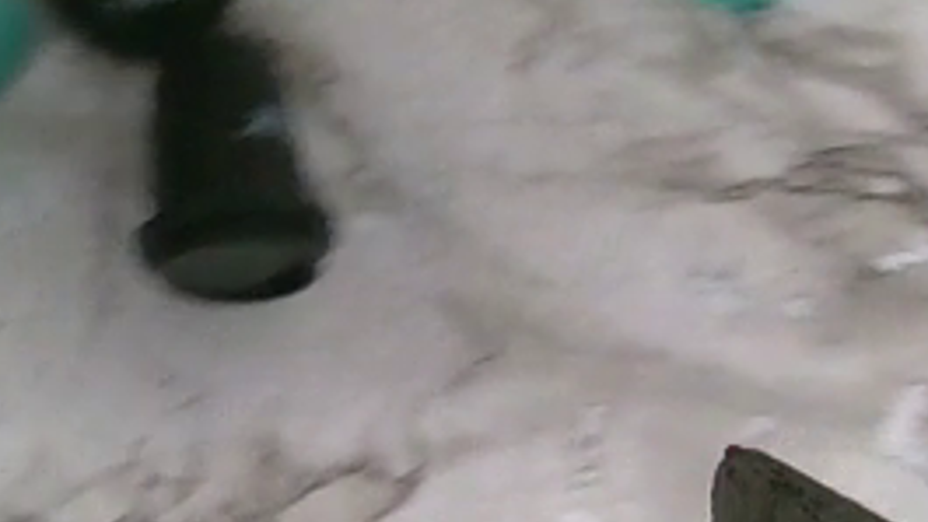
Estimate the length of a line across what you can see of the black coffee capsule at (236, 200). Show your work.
Actual size: about 4.7 cm
Opposite edges: (236, 36), (236, 299)
Size in pixels = 299 - 36 = 263 px
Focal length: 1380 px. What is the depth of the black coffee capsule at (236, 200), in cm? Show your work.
Depth = focal length * actual size / size in pixels = 1380 * 4.7 / 263 = 24.7 cm
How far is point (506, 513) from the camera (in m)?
0.26
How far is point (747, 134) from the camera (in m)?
0.28
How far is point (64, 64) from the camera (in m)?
0.27
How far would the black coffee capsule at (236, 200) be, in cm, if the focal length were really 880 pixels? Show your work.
Depth = focal length * actual size / size in pixels = 880 * 4.7 / 263 = 15.7 cm
